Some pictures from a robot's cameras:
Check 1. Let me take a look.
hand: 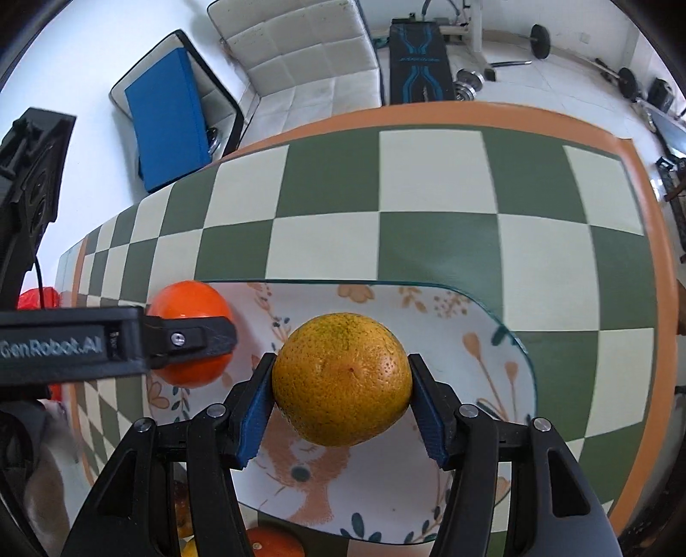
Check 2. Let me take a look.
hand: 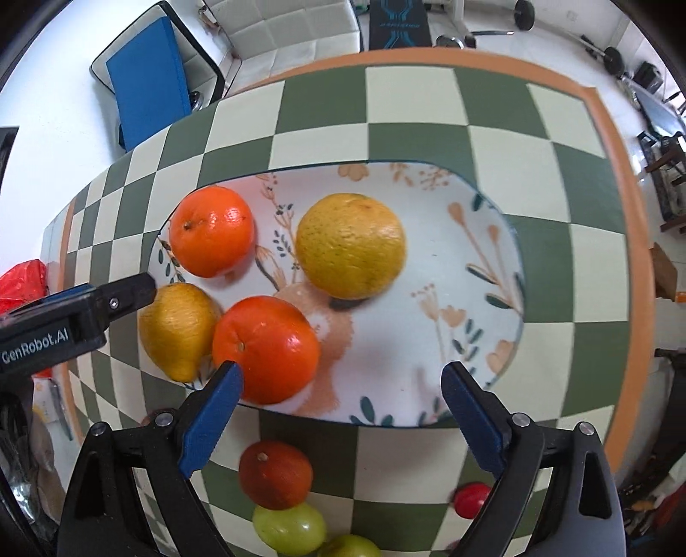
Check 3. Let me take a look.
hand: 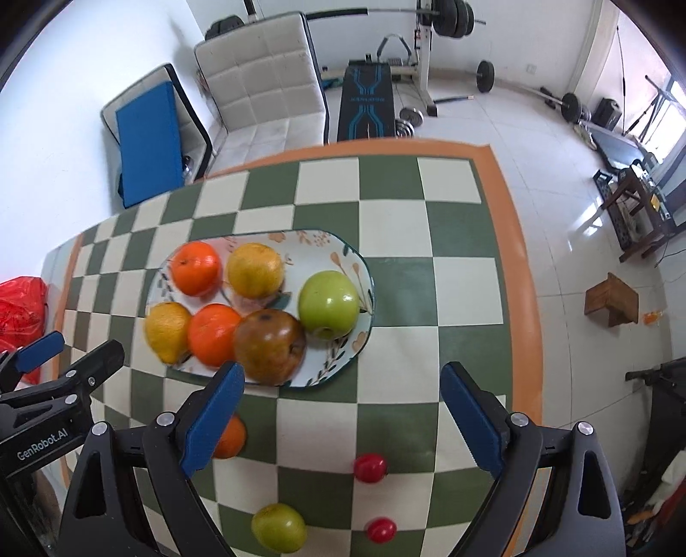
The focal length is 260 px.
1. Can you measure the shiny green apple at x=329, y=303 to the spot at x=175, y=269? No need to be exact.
17 centimeters.
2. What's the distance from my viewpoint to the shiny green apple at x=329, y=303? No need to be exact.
21 centimeters.
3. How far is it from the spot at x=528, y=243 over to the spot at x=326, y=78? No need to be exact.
167 centimeters.
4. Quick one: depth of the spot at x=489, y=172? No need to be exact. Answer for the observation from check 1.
15 centimeters.
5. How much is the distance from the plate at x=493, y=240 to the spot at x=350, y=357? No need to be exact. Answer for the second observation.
11 centimeters.
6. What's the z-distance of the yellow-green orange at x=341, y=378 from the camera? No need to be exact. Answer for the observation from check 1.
9 centimeters.
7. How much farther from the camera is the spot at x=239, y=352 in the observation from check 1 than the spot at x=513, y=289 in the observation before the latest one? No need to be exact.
4 centimeters.
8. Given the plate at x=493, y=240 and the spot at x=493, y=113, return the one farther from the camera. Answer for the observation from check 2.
The spot at x=493, y=113.
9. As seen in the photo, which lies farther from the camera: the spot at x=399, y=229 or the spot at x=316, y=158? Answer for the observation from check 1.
The spot at x=316, y=158.
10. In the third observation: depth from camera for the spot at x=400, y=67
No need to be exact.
131 centimeters.
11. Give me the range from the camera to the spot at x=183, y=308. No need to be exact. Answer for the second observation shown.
14 centimeters.
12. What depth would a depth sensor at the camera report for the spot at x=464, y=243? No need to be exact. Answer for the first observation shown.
15 centimeters.
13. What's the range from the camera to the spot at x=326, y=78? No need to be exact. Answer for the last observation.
143 centimeters.
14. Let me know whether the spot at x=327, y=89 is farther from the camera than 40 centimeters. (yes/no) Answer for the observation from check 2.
No.
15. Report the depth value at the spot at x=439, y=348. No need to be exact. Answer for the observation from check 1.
13 centimeters.
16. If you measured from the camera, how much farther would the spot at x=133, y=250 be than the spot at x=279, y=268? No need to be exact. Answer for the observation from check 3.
10 centimeters.
